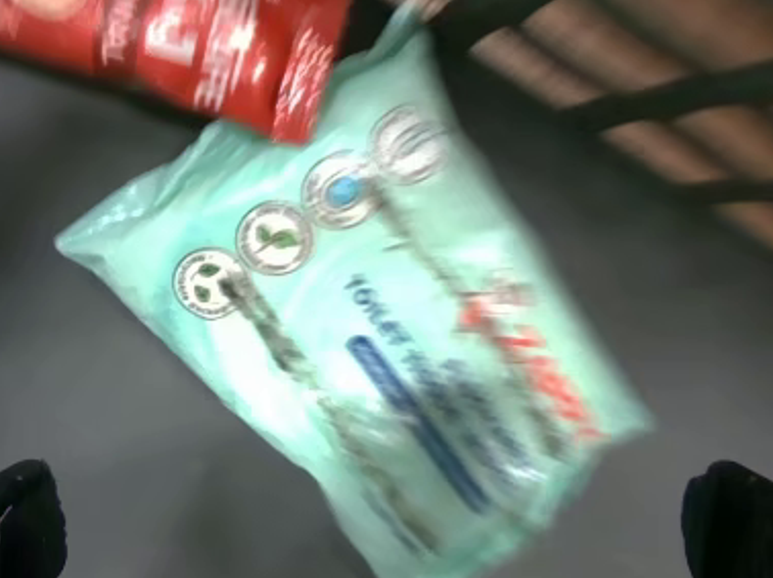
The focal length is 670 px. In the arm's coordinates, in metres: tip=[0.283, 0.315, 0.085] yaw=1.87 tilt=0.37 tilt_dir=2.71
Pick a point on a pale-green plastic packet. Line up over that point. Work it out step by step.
Pale-green plastic packet: at (330, 268)
Going straight down, the gripper lands at: (328, 392)
Error right in the picture ≈ 0.000 m
Error up in the picture ≈ 0.025 m
Picture right, in the arm's axes = (cos(yaw), sin(yaw)) = (cos(1.87), sin(1.87)) = (-0.295, 0.956)
Picture up, in the arm's axes = (-sin(yaw), cos(yaw)) = (-0.956, -0.295)
Move = error right × picture right + error up × picture up = 0.000 × (-0.295, 0.956) + 0.025 × (-0.956, -0.295) = (-0.024, -0.007) m
New position = tip + move = (0.283, 0.315) + (-0.024, -0.007) = (0.259, 0.308) m
Length of the move = √((-0.024)² + (-0.007)²) = 0.025 m
Already lined up (within 0.02 m)? 0.025 ≥ 0.02, so no
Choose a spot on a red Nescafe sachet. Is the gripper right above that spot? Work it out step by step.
Red Nescafe sachet: at (185, 5)
Going straight down, the gripper lands at: (328, 392)
Error right in the picture ≈ -0.025 m
Error up in the picture ≈ 0.073 m
Picture right, in the arm's axes = (cos(yaw), sin(yaw)) = (cos(1.87), sin(1.87)) = (-0.295, 0.956)
Picture up, in the arm's axes = (-sin(yaw), cos(yaw)) = (-0.956, -0.295)
Move = error right × picture right + error up × picture up = -0.025 × (-0.295, 0.956) + 0.073 × (-0.956, -0.295) = (-0.062, -0.045) m
New position = tip + move = (0.283, 0.315) + (-0.062, -0.045) = (0.221, 0.270) m
Length of the move = √((-0.062)² + (-0.045)²) = 0.077 m
Lined up (within 0.02 m)? 0.077 ≥ 0.02, so no
